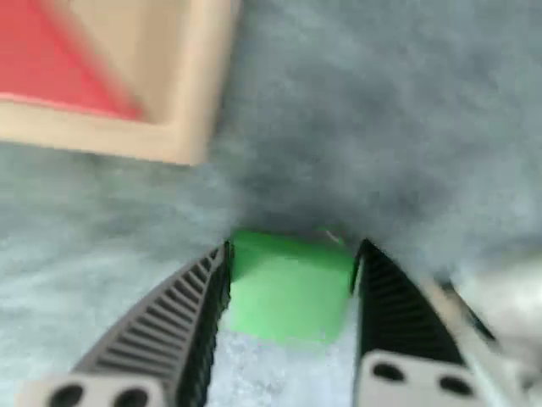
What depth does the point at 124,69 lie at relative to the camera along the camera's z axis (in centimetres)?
8.5

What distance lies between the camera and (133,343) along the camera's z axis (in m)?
0.084

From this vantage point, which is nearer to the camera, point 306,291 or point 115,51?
point 115,51

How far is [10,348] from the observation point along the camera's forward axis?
13.2cm

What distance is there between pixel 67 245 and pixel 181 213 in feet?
0.117

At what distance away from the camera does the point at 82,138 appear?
91mm

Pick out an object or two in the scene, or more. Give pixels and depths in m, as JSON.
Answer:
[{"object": "green square", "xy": [292, 281], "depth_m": 0.116}]

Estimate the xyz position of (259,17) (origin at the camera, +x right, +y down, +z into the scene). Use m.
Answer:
(-0.002, -0.045, 0.092)

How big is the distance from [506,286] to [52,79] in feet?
0.485

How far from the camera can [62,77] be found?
0.275 feet

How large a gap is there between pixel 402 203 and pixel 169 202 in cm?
7.3

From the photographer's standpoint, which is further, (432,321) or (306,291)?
(306,291)

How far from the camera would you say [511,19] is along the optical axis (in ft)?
0.325

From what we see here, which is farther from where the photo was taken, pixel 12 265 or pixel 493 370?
pixel 493 370

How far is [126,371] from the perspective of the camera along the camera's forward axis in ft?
0.250

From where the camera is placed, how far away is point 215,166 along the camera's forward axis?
0.109m

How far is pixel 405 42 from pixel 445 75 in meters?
0.015

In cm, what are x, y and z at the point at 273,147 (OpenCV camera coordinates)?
(0.1, -1.6, 10.8)
